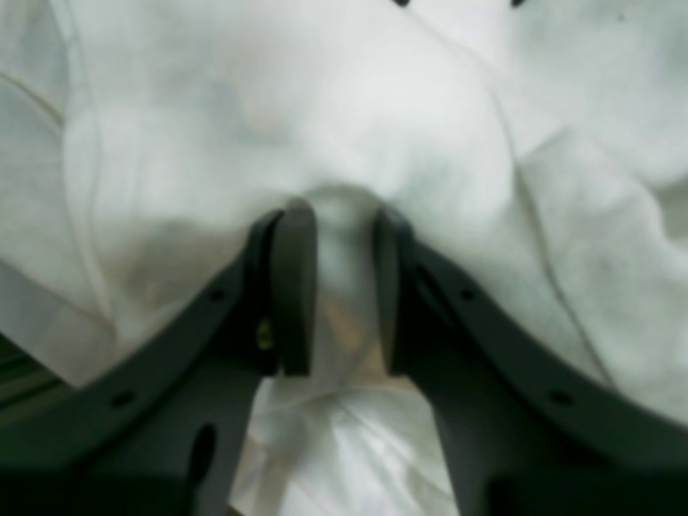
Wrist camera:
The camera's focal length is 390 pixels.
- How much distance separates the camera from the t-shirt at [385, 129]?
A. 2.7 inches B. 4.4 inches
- B
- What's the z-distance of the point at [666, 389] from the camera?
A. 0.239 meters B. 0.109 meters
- B
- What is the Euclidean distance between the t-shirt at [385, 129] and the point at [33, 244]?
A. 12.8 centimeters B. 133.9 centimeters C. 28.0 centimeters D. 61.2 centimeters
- A
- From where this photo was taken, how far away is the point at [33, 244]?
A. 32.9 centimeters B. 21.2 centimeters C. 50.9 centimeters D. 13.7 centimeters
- D
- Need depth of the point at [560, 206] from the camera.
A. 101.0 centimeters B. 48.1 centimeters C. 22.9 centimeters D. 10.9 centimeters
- D
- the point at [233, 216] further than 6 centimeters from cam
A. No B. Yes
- B
